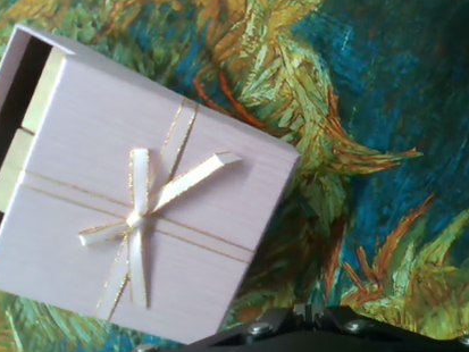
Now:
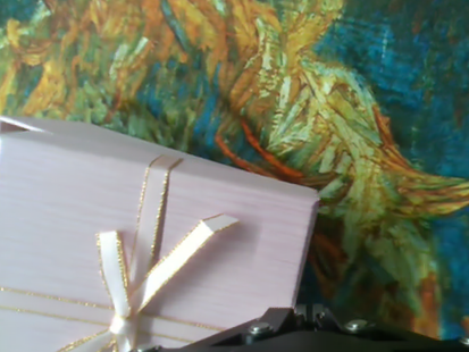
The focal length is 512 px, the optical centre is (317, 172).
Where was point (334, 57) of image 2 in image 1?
[306, 40]
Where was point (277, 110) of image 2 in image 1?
[252, 70]
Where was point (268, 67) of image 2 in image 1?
[250, 34]
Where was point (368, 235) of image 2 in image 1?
[304, 180]
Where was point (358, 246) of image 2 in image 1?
[294, 187]
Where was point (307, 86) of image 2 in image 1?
[280, 57]
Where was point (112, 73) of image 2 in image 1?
[108, 3]
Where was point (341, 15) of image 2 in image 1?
[317, 8]
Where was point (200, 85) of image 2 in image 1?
[187, 33]
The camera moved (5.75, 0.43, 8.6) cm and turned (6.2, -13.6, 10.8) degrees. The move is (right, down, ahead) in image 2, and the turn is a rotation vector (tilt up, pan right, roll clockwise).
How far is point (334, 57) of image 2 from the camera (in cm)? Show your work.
In image 1: (306, 40)
Lens distortion: small
Without the rotation = (306, 40) rotated by (-6.2, 13.6, -10.8) degrees = (408, 89)
Parallax in x = 408 − 334 = 74 px
Pixels from centre = 408 − 317 = 91 px
Depth = (focal length × move right − pixels from centre × move ahead) / parallax = (512 × 5.75 − 91 × 8.6) / 74 = (2944 − 782.6) / 74 = 2161.4 / 74 = 29.2 cm
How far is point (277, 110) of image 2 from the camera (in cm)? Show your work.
In image 1: (252, 70)
Lens distortion: small
Without the rotation = (252, 70) rotated by (-6.2, 13.6, -10.8) degrees = (361, 129)
Parallax in x = 361 − 277 = 84 px
Pixels from centre = 361 − 317 = 44 px
Depth = (focal length × move right − pixels from centre × move ahead) / parallax = (512 × 5.75 − 44 × 8.6) / 84 = (2944 − 378.4) / 84 = 2565.6 / 84 = 30.5 cm
